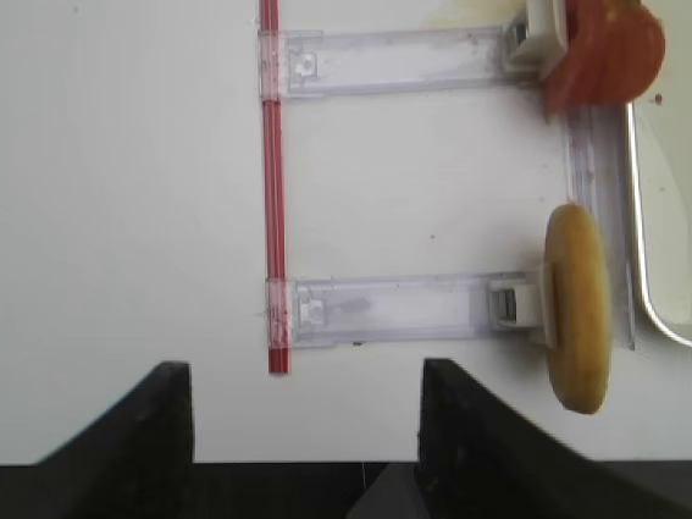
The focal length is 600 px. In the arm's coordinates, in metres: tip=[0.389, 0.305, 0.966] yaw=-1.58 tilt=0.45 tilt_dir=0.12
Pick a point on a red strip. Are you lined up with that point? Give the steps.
Red strip: at (278, 353)
Going straight down, the gripper lands at: (324, 340)
Gap right in the picture ≈ -0.026 m
Gap up in the picture ≈ -0.007 m
Picture right, in the arm's axes = (cos(yaw), sin(yaw)) = (cos(-1.58), sin(-1.58)) = (-0.009, -1.000)
Picture up, in the arm's axes = (-sin(yaw), cos(yaw)) = (1.000, -0.009)
Move = gap right × picture right + gap up × picture up = -0.026 × (-0.009, -1.000) + (-0.007) × (1.000, -0.009) = (-0.007, 0.026) m
New position = tip + move = (0.389, 0.305) + (-0.007, 0.026) = (0.382, 0.331) m
Distance to move = √((-0.007)² + 0.026²) = 0.027 m
Lined up (within 0.02 m)? 0.027 ≥ 0.02, so no
